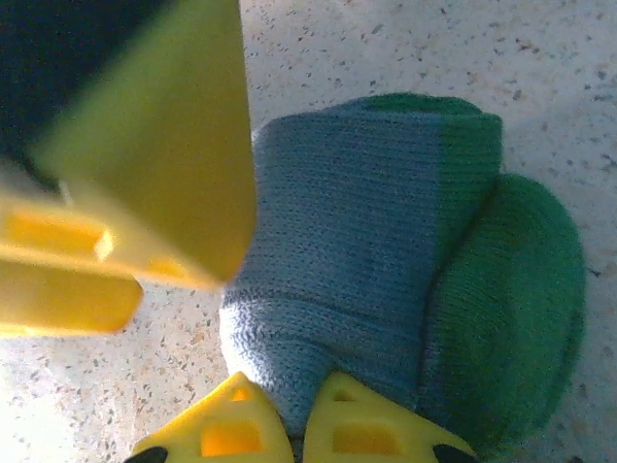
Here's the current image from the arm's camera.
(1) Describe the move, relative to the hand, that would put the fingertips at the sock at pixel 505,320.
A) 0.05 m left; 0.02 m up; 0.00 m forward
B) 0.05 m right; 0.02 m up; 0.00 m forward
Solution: B)
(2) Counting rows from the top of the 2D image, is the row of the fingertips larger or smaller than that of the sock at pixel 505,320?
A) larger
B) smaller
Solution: A)
